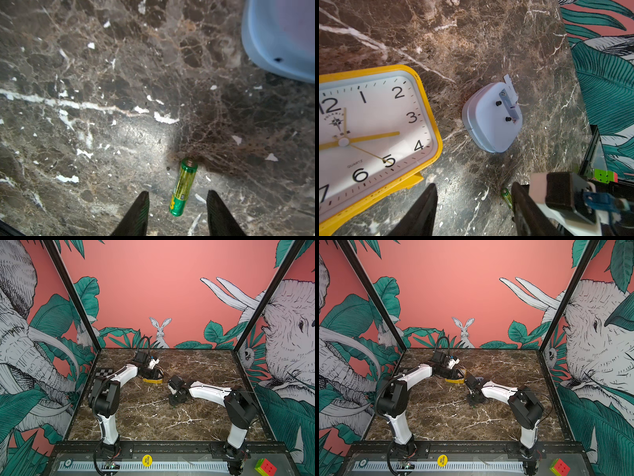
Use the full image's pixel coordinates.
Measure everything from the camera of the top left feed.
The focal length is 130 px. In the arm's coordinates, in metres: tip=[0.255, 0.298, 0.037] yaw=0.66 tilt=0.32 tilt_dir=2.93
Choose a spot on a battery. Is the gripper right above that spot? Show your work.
Battery: at (182, 187)
Spot straight below the gripper: (180, 184)
Offset right in the picture ≈ 0.002 m
Offset up in the picture ≈ -0.003 m
Picture right, in the arm's axes = (cos(yaw), sin(yaw)) = (cos(0.66), sin(0.66)) = (0.790, 0.613)
Picture up, in the arm's axes = (-sin(yaw), cos(yaw)) = (-0.613, 0.790)
Move = offset right · picture right + offset up · picture up = 0.002 · (0.790, 0.613) + (-0.003) · (-0.613, 0.790) = (0.003, -0.001) m
New position = tip + move = (0.255, 0.298) + (0.003, -0.001) = (0.258, 0.297) m
Distance to move = √(0.003² + (-0.001)²) = 0.003 m
Lined up (within 0.02 m)? 0.003 < 0.02, so yes
